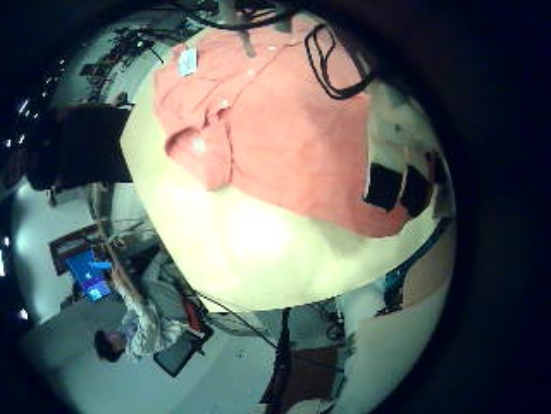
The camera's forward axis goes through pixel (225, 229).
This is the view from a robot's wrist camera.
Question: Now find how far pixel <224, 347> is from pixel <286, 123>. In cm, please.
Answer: 219 cm

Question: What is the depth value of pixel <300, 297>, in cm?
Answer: 22 cm

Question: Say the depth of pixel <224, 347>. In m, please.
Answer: 1.39 m

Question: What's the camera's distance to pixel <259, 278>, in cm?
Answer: 26 cm

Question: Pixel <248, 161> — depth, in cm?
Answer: 19 cm

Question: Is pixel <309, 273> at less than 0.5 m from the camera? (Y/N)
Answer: Y

